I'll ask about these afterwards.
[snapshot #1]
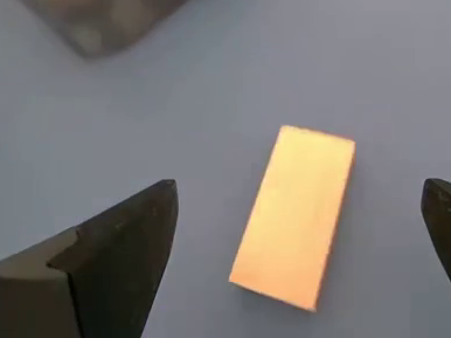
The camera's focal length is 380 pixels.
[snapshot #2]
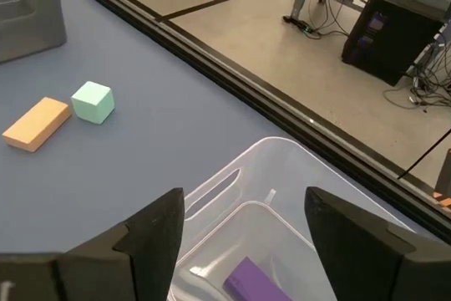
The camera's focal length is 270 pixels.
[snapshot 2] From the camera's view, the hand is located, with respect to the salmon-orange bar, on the right.
